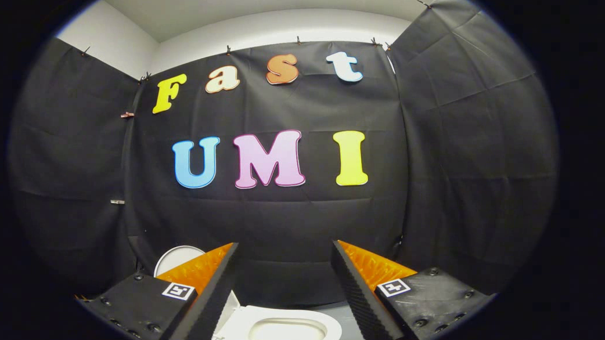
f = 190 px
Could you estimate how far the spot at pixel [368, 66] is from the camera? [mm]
932 mm.
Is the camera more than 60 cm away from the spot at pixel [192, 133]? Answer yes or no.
Yes.
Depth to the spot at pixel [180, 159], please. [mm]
943 mm.
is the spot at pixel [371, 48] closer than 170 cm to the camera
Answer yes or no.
Yes.
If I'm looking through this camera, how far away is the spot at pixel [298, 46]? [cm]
101.0 cm.
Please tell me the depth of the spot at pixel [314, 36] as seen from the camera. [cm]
105.3 cm.
